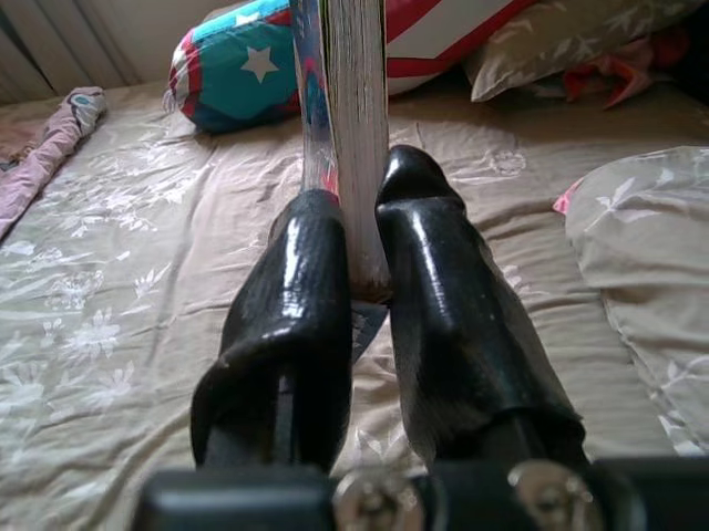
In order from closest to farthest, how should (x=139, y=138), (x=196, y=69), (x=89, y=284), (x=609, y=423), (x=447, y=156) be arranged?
(x=609, y=423) → (x=89, y=284) → (x=447, y=156) → (x=196, y=69) → (x=139, y=138)

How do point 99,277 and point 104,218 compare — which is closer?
point 99,277

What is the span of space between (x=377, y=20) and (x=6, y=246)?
934 mm

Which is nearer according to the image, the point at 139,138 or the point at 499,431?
the point at 499,431

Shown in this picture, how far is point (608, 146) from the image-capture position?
73.4 centimetres

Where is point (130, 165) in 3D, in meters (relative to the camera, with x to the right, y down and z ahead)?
(-0.471, -0.209, 0.942)

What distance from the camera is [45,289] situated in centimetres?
68.6

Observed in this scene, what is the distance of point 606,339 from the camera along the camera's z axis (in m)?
0.479

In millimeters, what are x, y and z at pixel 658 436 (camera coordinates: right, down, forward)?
(277, 156, 394)

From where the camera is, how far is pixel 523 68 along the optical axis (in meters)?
0.755

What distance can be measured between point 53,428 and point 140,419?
0.101 meters

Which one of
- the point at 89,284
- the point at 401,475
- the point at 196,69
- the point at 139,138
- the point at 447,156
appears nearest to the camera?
the point at 401,475

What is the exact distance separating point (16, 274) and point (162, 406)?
42.4 centimetres

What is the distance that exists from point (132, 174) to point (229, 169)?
8.69 inches

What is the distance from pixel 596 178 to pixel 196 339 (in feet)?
1.801

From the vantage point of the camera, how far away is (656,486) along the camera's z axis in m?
0.050

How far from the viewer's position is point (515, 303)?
78 millimetres

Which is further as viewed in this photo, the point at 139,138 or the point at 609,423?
the point at 139,138

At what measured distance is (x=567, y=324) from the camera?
1.648ft

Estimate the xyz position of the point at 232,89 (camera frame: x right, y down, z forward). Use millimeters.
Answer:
(-245, -360, 911)

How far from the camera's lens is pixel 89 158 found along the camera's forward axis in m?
0.992

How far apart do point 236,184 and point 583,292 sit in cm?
60.4

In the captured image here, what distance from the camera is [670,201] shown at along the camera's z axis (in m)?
0.462
